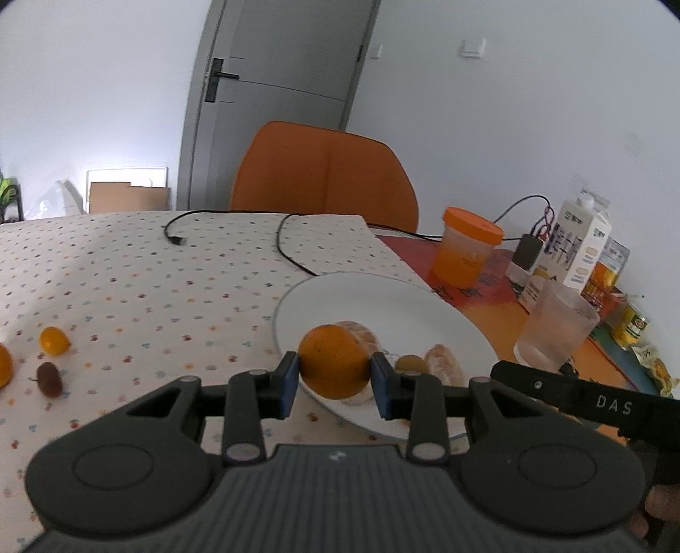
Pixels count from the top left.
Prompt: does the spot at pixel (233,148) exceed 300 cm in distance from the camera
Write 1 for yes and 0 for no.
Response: 0

